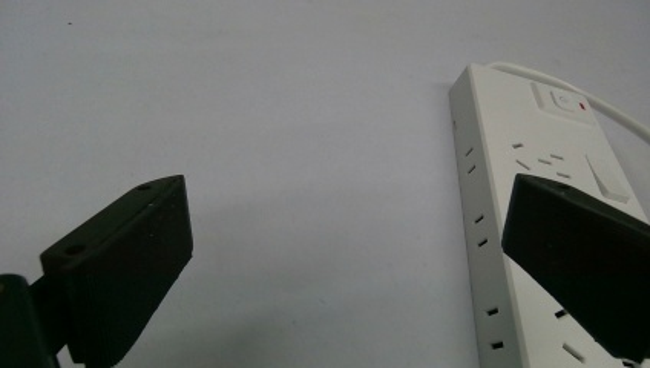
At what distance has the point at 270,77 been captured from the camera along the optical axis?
202 millimetres

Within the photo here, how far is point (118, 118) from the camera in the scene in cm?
16.2

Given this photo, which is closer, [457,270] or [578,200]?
[578,200]

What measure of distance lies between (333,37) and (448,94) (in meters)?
0.092

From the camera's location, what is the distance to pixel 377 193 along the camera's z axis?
171 mm

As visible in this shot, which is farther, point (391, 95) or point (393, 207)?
point (391, 95)

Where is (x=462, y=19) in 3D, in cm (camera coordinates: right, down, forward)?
(12.8, -15.2, 30.5)

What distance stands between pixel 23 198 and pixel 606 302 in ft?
0.625

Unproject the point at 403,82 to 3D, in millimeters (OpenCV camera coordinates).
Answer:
(56, -70, 229)

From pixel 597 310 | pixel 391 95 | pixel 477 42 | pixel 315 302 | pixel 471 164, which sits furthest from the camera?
pixel 477 42

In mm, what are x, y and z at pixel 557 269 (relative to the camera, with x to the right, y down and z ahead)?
(57, 21, 80)

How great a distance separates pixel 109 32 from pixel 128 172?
10.4cm

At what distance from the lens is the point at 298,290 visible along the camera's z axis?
13.4 centimetres

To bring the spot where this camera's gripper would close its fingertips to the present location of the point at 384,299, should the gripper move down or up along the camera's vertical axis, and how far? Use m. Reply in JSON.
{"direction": "down", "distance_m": 0.042}

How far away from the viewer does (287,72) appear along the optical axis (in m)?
0.208

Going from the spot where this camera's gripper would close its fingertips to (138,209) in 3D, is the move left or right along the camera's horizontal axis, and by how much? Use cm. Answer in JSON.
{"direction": "left", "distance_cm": 5.1}

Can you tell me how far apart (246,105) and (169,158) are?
0.172ft

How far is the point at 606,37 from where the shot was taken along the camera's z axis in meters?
0.353

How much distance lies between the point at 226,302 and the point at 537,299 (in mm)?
120

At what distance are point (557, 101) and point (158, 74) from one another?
24.0cm

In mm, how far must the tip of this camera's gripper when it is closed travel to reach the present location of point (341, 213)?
47

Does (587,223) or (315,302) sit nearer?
(587,223)

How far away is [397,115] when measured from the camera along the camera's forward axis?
8.19 inches

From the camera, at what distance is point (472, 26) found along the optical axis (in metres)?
0.300

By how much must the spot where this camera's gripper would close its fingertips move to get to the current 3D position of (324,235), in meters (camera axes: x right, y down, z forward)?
(-0.010, 0.017, 0.038)

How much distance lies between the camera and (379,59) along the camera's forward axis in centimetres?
23.9

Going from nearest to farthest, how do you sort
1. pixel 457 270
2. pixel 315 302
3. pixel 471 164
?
pixel 315 302 < pixel 457 270 < pixel 471 164
